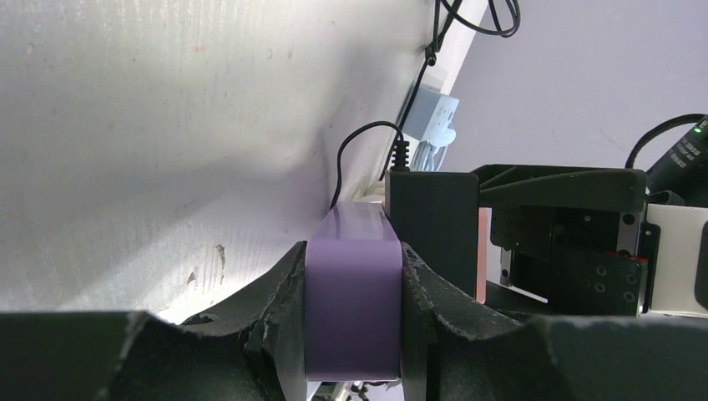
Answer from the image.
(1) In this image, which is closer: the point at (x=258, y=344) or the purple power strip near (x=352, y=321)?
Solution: point at (x=258, y=344)
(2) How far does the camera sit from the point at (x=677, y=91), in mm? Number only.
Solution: 487
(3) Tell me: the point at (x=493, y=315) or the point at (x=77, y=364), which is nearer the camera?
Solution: point at (x=77, y=364)
